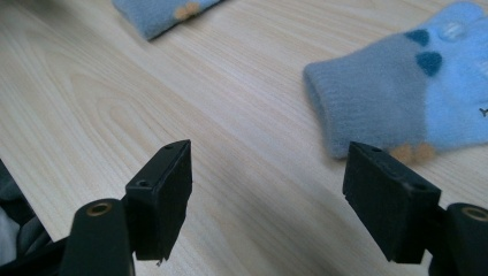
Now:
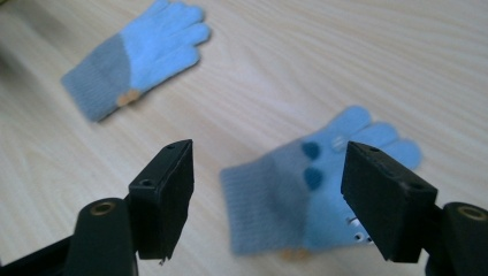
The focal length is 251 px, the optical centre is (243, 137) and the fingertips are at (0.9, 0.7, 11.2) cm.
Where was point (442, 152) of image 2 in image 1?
out of view
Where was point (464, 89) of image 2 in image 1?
out of view
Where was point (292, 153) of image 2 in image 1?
[394, 44]
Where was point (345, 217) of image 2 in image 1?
[478, 108]
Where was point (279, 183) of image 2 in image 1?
[383, 71]
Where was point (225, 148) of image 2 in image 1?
[301, 55]
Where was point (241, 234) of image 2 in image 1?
[345, 124]
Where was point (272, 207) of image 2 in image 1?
[379, 97]
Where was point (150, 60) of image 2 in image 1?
out of view
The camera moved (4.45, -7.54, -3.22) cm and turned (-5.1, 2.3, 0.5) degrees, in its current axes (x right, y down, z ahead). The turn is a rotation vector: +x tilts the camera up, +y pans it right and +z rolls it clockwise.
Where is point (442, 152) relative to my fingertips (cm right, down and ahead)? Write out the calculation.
Match in image 1: out of view, so can't triangulate
Estimated depth ≈ 16.8 cm
Right of the camera ≈ 13.5 cm
Down from the camera ≈ 1.0 cm
From the fingertips = (right, down, depth) - fingertips = (13.5, 1.0, 16.8) - (0.9, 0.7, 11.2) = (12.6, 0.3, 5.6) cm
Between the fingers? no
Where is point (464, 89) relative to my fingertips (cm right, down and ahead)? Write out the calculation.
Match in image 1: out of view, so can't triangulate
Estimated depth ≈ 18.1 cm
Right of the camera ≈ 16.1 cm
Down from the camera ≈ -3.6 cm
From the fingertips = (right, down, depth) - fingertips = (16.1, -3.6, 18.1) - (0.9, 0.7, 11.2) = (15.2, -4.3, 6.9) cm
Between the fingers? no
